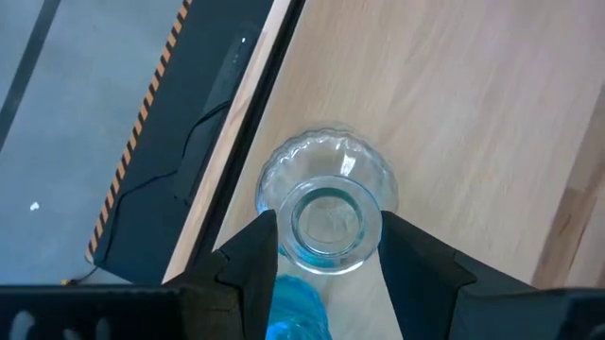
Quick one: the spot at x=587, y=211 or the teal vase near x=296, y=314, which is farther out from the camera?
[1] the spot at x=587, y=211 [2] the teal vase near x=296, y=314
1

Is it the spot at x=565, y=85 or the spot at x=150, y=172 that's farther from the camera?
[1] the spot at x=565, y=85 [2] the spot at x=150, y=172
2

Where along the depth axis is the spot at x=321, y=29, counting from the camera?
[1] 8.0 inches [2] 5.7 inches [3] 4.1 inches
1

